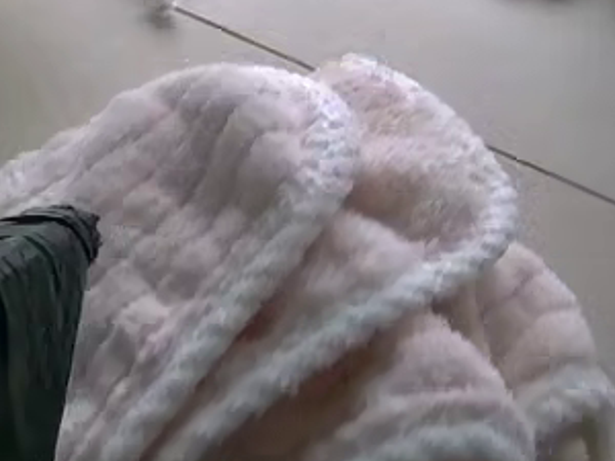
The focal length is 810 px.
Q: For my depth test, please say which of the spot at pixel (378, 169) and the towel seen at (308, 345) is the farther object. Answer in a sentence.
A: The farther one is the spot at pixel (378, 169).
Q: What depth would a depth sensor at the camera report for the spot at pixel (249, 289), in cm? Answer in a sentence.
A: I'd estimate 15.3cm.
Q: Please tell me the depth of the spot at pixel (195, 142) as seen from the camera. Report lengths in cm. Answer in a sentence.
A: The spot at pixel (195, 142) sits about 18.4cm away.
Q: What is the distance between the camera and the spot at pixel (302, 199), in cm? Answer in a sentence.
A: It's 16.4cm away.
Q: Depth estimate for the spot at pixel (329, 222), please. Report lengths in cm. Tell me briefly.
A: 16.3cm.
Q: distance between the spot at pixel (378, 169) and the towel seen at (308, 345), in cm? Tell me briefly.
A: Estimated: 4.7cm.
